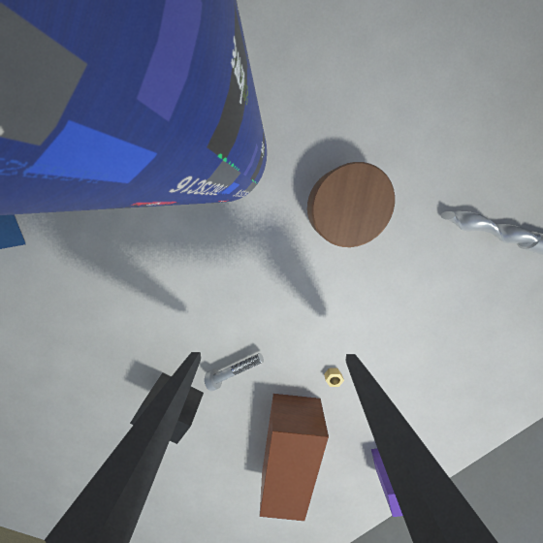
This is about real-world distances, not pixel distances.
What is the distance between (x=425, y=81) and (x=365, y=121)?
3.3 centimetres

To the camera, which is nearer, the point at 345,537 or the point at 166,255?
the point at 166,255

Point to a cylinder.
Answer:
(351, 204)

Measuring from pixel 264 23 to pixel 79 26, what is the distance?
142 millimetres

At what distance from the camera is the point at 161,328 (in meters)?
0.164

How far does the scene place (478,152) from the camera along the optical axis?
0.119m

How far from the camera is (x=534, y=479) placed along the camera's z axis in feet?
1.040

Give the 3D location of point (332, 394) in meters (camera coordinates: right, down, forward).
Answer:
(0.052, 0.106, 0.181)

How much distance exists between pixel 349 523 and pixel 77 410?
32.2 cm

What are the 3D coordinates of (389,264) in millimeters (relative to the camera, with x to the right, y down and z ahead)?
(80, -5, 141)

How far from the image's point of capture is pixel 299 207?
13.1 centimetres

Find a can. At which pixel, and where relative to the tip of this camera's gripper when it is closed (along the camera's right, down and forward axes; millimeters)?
(125, 105), offset (-13, -68, -116)

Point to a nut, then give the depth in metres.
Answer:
(334, 380), 0.172 metres

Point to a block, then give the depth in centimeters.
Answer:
(292, 456), 16.0 centimeters

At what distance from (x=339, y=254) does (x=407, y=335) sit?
0.279ft

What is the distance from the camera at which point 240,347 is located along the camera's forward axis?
167mm

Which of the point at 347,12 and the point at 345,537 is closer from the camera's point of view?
the point at 347,12

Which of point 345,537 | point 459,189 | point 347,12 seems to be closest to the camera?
point 347,12

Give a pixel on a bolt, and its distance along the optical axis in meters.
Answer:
[217, 377], 0.165 meters

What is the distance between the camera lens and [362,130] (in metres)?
0.117

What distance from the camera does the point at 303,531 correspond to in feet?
0.831

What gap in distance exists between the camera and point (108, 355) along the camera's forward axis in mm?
174
